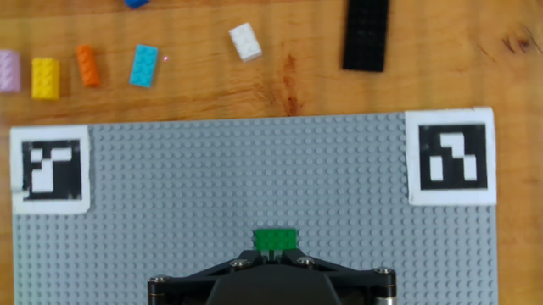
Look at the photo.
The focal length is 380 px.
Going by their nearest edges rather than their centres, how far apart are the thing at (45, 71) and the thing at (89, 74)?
Approx. 0.018 m
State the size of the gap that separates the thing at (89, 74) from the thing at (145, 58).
Approx. 0.025 m
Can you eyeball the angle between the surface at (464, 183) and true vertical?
Approx. 89 deg
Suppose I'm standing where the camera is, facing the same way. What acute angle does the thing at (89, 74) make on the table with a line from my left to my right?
Approx. 76 deg
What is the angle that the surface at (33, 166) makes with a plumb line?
Approx. 89 deg
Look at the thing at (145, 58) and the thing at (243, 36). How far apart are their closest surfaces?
Approx. 0.059 m
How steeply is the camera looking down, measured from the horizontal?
Approx. 86 deg
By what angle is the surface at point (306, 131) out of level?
Approx. 0 deg
